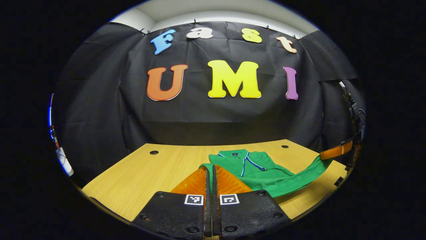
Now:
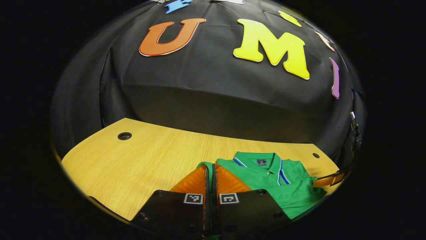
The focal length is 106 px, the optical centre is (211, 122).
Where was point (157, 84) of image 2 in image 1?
[167, 120]
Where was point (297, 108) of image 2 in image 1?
[256, 118]
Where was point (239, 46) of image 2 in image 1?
[211, 88]
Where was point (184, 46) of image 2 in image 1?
[179, 93]
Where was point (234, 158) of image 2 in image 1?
[218, 153]
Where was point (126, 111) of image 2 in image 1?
[146, 139]
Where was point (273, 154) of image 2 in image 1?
[243, 149]
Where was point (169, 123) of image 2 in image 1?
[179, 142]
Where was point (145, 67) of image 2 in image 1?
[156, 109]
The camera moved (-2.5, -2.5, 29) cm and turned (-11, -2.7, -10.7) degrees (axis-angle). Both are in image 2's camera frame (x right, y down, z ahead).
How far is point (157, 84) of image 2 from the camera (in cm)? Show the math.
Same point in image 1: (167, 120)
Lens distortion: too large to triangulate
Depth ≈ 33.9 cm
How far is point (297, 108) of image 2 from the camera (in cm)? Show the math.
Same point in image 1: (256, 118)
Lens distortion: too large to triangulate
Depth ≈ 33.2 cm
